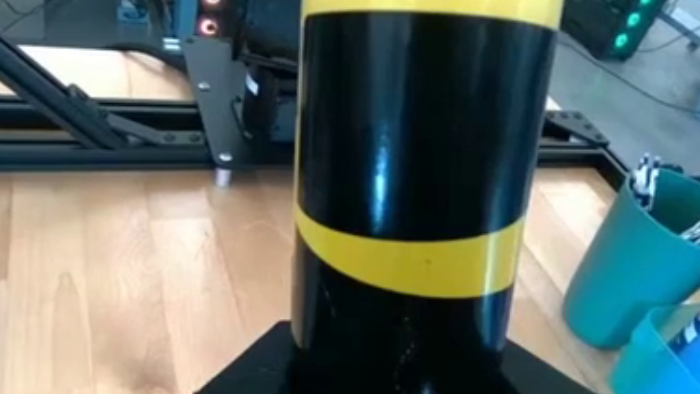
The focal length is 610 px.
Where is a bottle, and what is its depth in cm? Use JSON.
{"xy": [422, 195], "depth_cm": 7.4}
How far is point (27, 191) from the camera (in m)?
0.439
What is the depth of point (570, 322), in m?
0.466
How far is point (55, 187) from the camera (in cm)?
44.9
